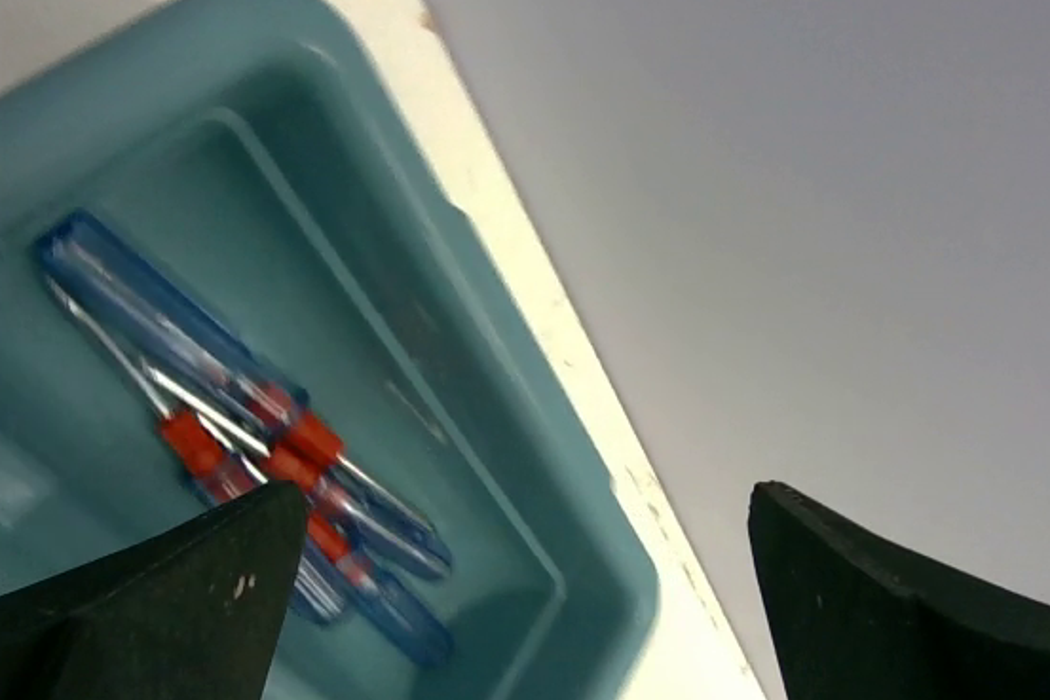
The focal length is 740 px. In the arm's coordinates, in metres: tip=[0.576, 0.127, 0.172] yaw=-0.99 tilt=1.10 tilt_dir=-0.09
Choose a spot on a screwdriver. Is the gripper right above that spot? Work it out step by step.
Screwdriver: at (95, 266)
Spot straight below the gripper: (192, 432)
Gap right in the picture ~ -0.027 m
Gap up in the picture ~ 0.052 m
Picture right, in the arm's axes = (cos(yaw), sin(yaw)) = (cos(-0.99), sin(-0.99)) = (0.549, -0.836)
Picture up, in the arm's axes = (-sin(yaw), cos(yaw)) = (0.836, 0.549)
Move = gap right * picture right + gap up * picture up = -0.027 * (0.549, -0.836) + 0.052 * (0.836, 0.549) = (0.029, 0.051) m
Goal = tip + move = (0.576, 0.127) + (0.029, 0.051) = (0.605, 0.178) m
Length of the move = sqrt(0.029**2 + 0.051**2) = 0.059 m
Lined up (within 0.02 m)? 0.059 >= 0.02, so no
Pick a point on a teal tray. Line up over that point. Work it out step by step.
Teal tray: at (230, 129)
Spot straight below the gripper: (192, 432)
Gap right in the picture ~ -0.001 m
Gap up in the picture ~ 0.089 m
Picture right, in the arm's axes = (cos(yaw), sin(yaw)) = (cos(-0.99), sin(-0.99)) = (0.549, -0.836)
Picture up, in the arm's axes = (-sin(yaw), cos(yaw)) = (0.836, 0.549)
Move = gap right * picture right + gap up * picture up = -0.001 * (0.549, -0.836) + 0.089 * (0.836, 0.549) = (0.074, 0.050) m
Goal = tip + move = (0.576, 0.127) + (0.074, 0.050) = (0.650, 0.177) m
Length of the move = sqrt(0.074**2 + 0.050**2) = 0.089 m
Lined up already (within 0.02 m)? 0.089 >= 0.02, so no
